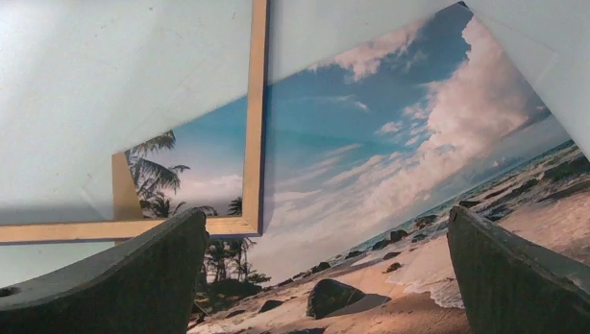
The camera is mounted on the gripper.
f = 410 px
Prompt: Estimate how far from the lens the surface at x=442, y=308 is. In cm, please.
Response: 33.6 centimetres.

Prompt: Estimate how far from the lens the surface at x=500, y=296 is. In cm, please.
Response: 10.1 centimetres.

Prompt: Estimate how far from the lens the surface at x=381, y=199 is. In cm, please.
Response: 37.6 centimetres.

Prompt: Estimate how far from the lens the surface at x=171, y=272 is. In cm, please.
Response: 11.9 centimetres.

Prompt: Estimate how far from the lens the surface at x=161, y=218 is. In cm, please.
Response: 39.8 centimetres.

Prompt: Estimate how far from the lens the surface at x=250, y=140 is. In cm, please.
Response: 39.8 centimetres.

